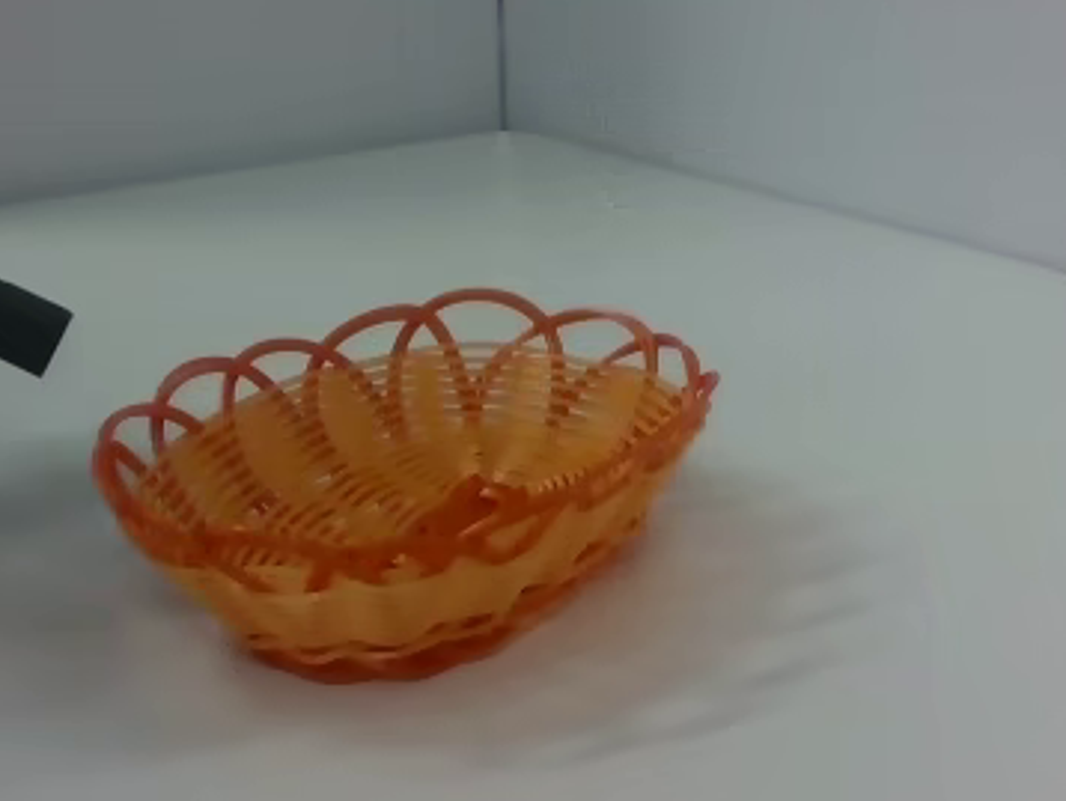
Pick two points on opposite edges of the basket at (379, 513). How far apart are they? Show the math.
Actual size ≈ 14.0 cm
Edges: (159, 562), (709, 407)
Size in the image = √((709 - 159)² + (562 - 407)²) = 571 px
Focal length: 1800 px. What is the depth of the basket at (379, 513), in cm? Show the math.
Distance = focal length × actual size / size in the image = 1800 × 14.0 / 571 = 44.1 cm
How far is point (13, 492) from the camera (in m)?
0.53
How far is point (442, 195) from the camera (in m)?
0.86
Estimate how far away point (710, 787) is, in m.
0.36
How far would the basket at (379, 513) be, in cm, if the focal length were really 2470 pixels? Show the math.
Distance = focal length × actual size / size in the image = 2470 × 14.0 / 571 = 60.6 cm
